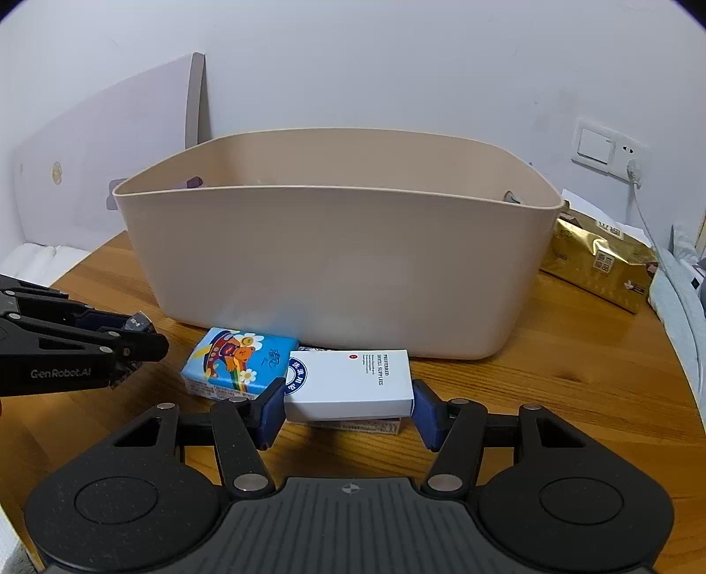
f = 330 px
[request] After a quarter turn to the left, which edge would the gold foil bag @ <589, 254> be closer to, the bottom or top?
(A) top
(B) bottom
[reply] A
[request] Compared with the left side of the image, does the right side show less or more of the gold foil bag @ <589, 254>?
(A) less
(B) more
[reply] B
